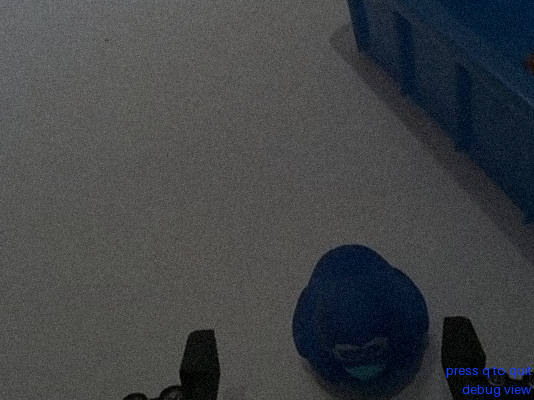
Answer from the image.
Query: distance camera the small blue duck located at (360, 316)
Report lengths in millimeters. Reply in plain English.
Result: 168 mm or so.
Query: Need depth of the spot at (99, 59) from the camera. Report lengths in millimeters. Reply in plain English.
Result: Roughly 376 mm.
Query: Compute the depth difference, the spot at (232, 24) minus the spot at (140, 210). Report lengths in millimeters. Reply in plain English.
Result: About 79 mm further away.
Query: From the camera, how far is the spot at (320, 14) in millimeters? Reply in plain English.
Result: 342 mm.
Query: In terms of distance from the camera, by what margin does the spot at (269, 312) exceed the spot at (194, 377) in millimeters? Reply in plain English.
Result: Depth difference is 55 mm.
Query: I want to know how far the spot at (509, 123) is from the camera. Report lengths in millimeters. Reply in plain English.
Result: Roughly 194 mm.
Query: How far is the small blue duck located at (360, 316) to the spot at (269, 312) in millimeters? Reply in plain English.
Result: approx 67 mm
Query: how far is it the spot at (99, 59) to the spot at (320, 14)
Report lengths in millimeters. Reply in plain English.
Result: Best guess: 153 mm.
